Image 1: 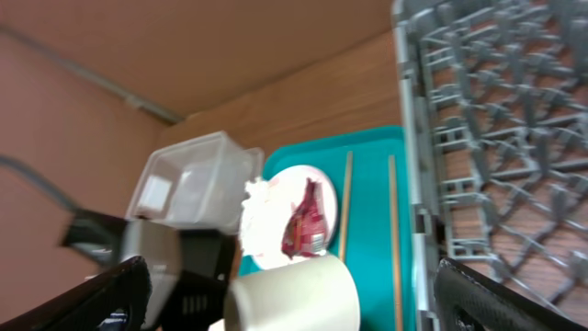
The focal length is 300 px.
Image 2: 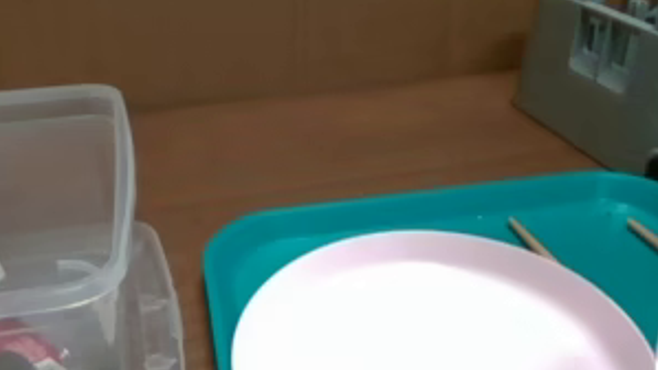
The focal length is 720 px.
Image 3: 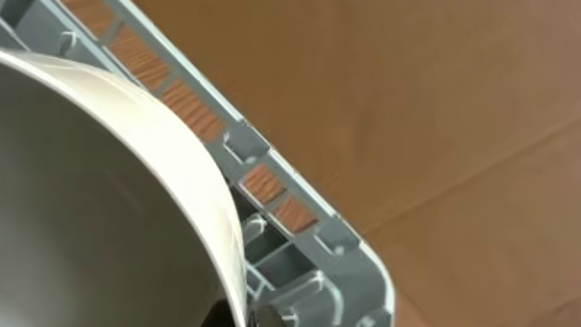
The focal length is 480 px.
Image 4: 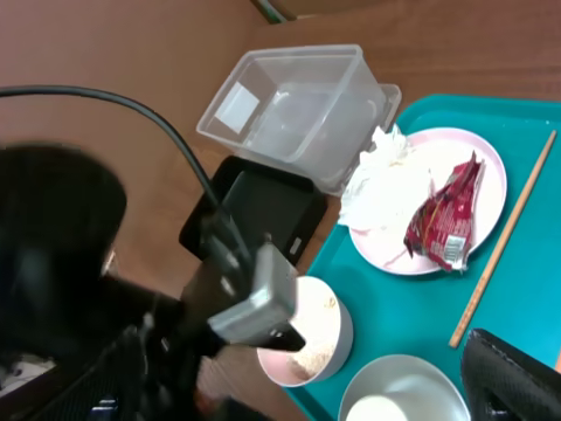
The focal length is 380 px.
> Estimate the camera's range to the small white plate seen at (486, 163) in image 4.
roughly 39.2 centimetres
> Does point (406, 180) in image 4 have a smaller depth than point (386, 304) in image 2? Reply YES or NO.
NO
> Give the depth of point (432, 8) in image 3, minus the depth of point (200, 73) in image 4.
-56.8 centimetres
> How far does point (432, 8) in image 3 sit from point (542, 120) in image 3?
roughly 13.7 centimetres
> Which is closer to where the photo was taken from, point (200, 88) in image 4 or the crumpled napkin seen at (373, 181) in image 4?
the crumpled napkin seen at (373, 181) in image 4
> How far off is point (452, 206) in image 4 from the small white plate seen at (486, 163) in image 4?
roughly 6.2 centimetres
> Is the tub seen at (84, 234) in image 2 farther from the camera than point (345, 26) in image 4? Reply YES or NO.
NO
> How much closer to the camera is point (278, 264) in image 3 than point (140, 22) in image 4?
51.7 centimetres
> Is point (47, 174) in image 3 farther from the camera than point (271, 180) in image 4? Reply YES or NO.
NO
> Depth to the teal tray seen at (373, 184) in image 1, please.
roughly 44.0 centimetres
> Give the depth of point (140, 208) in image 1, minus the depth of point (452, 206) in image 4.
35.6 centimetres
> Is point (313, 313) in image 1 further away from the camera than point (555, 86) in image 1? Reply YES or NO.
NO
